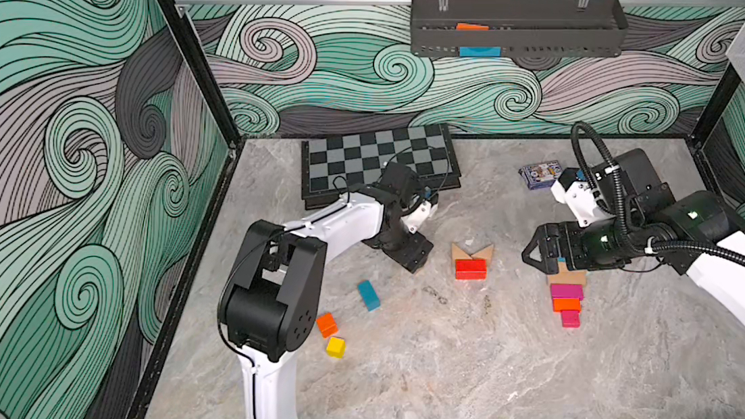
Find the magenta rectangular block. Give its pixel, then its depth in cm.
(564, 290), 95.7 cm
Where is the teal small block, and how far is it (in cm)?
(371, 299), 94.0 cm
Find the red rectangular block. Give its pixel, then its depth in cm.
(465, 269), 98.3 cm
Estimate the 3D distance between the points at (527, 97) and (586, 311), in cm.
52.8
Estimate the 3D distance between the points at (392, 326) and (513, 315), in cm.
23.1
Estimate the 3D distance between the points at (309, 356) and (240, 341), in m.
0.351
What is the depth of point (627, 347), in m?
0.892
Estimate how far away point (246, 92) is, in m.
1.174
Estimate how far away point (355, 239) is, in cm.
67.0
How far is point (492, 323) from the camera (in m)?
0.924
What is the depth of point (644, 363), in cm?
87.5
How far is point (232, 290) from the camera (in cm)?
54.3
